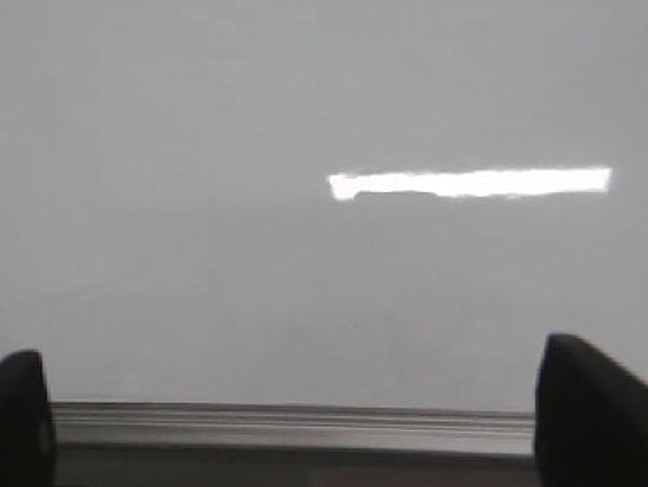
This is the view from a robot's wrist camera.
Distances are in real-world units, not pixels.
point-to-point distance the spot at pixel column 19, row 368–the spot at pixel column 568, row 364 - 3 inches.
point-to-point distance the spot at pixel column 256, row 127–the spot at pixel column 583, row 24 - 6 inches.
point-to-point distance the spot at pixel column 66, row 31–the spot at pixel column 223, row 162 - 4 inches.
